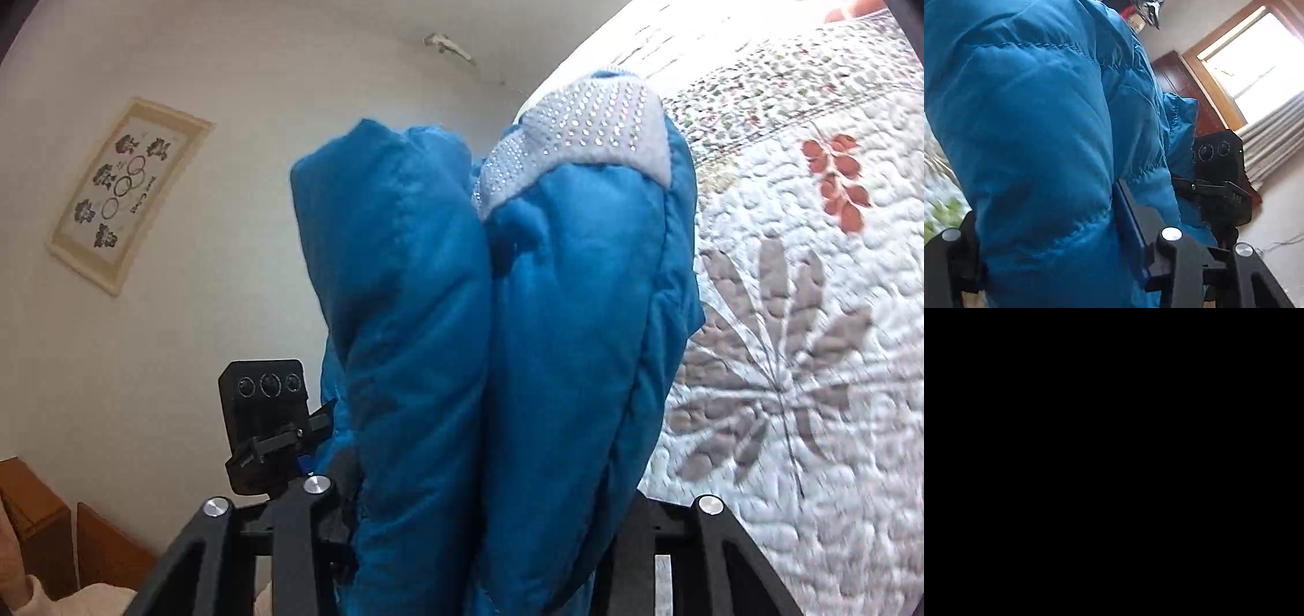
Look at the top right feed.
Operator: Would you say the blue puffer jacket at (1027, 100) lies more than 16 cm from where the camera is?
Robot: Nope
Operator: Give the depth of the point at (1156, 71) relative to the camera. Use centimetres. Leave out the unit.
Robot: 263.4
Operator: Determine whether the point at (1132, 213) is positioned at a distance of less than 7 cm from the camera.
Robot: Nope
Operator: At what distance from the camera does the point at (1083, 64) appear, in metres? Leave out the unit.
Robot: 0.100
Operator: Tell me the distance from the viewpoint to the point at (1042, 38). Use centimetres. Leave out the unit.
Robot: 8.8
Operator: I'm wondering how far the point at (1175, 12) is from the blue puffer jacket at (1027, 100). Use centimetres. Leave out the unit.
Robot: 281.1
